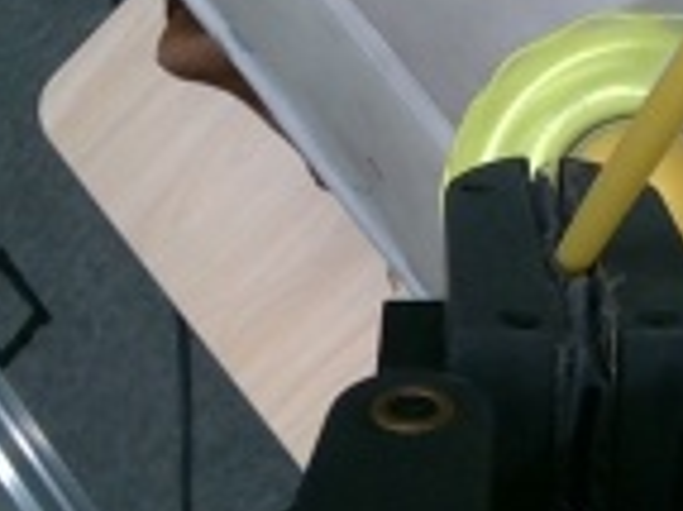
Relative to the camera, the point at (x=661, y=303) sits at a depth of 0.087 meters.
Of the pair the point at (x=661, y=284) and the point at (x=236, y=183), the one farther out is the point at (x=236, y=183).
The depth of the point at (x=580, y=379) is 0.091 meters.
